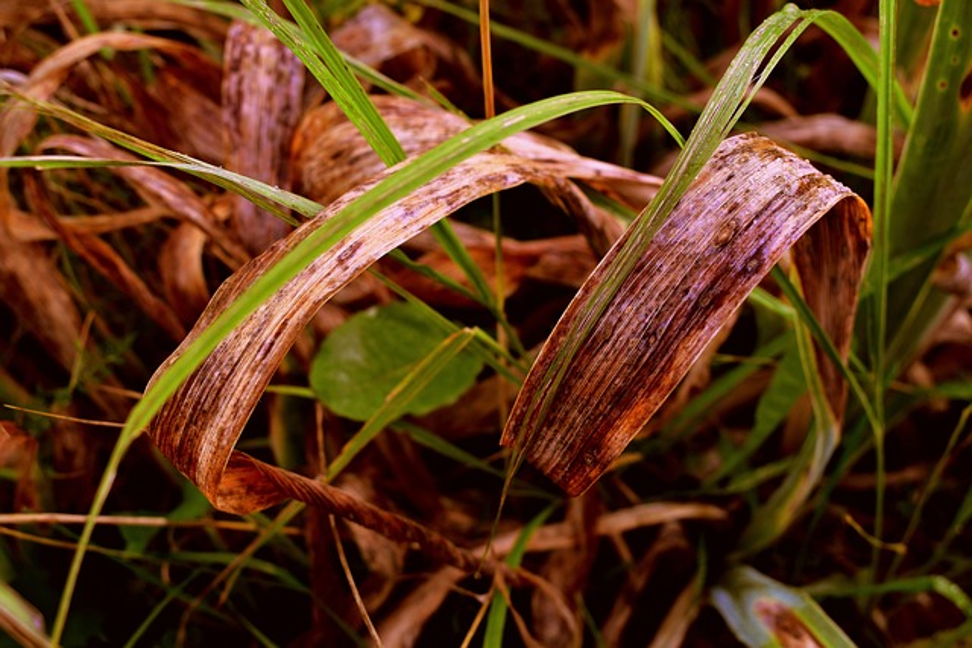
Along the viewing direction, how far away is the green leaf @ (x=385, y=363) in mm? Answer in JSON.
Answer: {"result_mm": 380}
The point at (x=315, y=181) or the point at (x=444, y=70): which one is farther away from the camera? Answer in JSON.
Answer: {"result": "point at (x=444, y=70)"}
How far off is the dried leaf sheath @ (x=691, y=302) from whoever took this picture in mm? Answer in JSON.
Answer: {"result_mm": 272}
Say whether the decaying leaf @ (x=292, y=311) is located less than 100 mm from the camera that shot this. Answer in JSON.
Answer: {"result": false}
Depth comparison between the point at (x=375, y=550) and the green grass blade @ (x=867, y=64): which is farther? Answer in JSON.
Answer: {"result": "point at (x=375, y=550)"}
Camera distance of the point at (x=615, y=354) in mm? Answer in JSON.
Answer: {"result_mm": 275}
